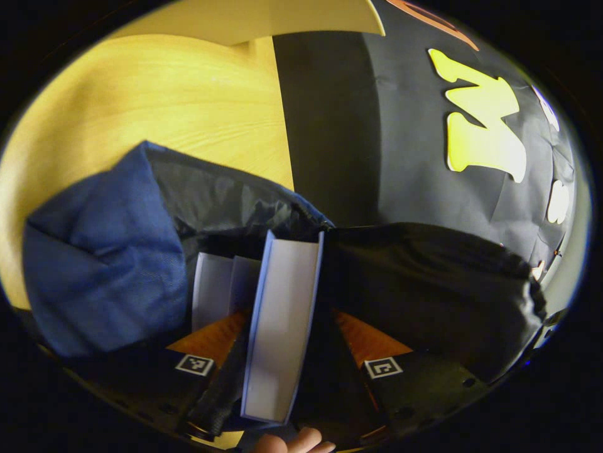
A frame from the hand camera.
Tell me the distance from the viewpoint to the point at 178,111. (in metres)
0.121

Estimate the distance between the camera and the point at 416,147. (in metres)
0.309

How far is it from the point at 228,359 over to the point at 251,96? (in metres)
0.326

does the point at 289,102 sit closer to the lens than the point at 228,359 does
no

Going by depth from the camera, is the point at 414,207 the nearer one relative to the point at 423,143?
no

